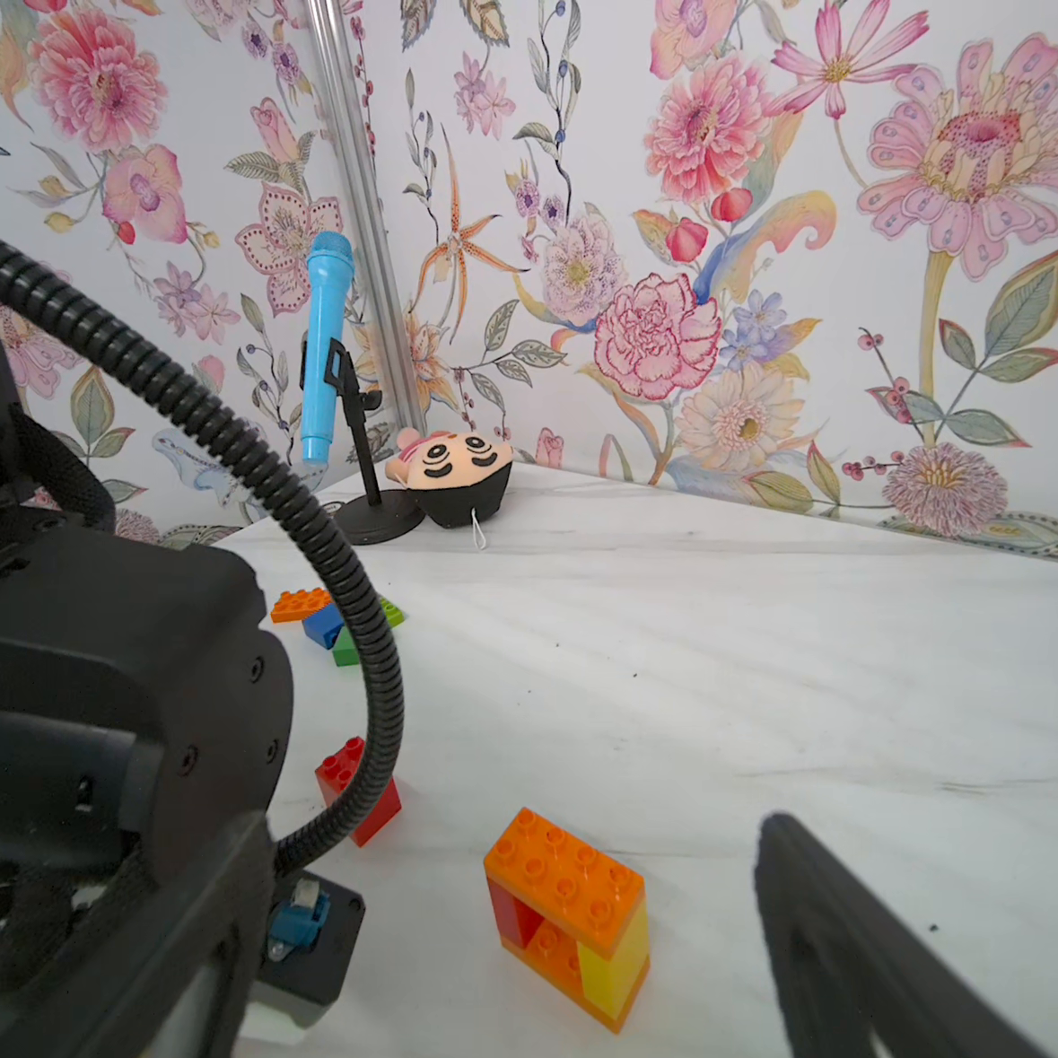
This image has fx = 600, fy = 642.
From the image, the width of the plush doll is estimated at nine centimetres.
